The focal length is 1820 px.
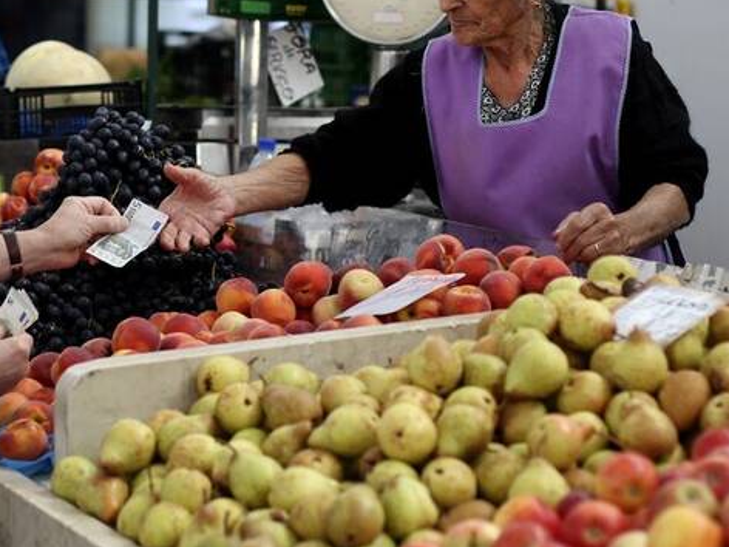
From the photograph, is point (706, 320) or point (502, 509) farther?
point (706, 320)

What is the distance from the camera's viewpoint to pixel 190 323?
305 centimetres

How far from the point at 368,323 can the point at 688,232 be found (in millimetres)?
3158

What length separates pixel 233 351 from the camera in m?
2.75

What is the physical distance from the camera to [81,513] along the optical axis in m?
2.49

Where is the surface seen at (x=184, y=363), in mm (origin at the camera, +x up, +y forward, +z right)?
(-135, 2712, -269)

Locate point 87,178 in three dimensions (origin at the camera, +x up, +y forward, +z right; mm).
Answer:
(182, 3458, -530)

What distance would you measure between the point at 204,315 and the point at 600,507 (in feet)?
4.40

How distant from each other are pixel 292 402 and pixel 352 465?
0.46 ft

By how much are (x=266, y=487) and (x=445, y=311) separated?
733 mm

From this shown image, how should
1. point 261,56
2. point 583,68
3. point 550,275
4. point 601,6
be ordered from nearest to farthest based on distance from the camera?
point 550,275, point 583,68, point 261,56, point 601,6

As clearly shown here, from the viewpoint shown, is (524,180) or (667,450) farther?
(524,180)

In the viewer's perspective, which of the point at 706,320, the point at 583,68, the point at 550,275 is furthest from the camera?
the point at 583,68

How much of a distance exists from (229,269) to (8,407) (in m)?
0.79

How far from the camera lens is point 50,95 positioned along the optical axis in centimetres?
522

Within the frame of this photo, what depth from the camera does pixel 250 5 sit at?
4.62m

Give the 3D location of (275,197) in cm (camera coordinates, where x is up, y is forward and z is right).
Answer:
(16, 388, -19)

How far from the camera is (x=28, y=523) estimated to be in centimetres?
254

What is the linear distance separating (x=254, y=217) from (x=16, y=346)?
3.73 feet

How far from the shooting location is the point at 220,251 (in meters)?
3.59

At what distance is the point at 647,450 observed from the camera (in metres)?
2.30

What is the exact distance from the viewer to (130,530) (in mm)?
2384

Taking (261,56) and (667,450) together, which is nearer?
(667,450)
